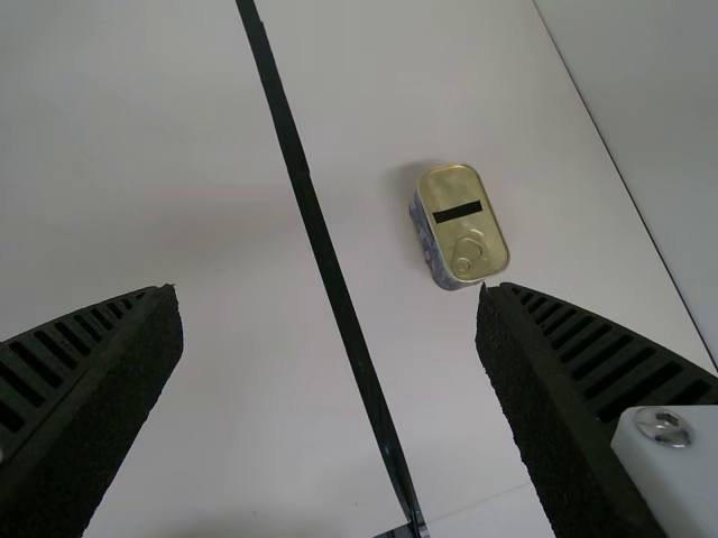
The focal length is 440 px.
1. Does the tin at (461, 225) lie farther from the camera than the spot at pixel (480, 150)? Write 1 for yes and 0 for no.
0
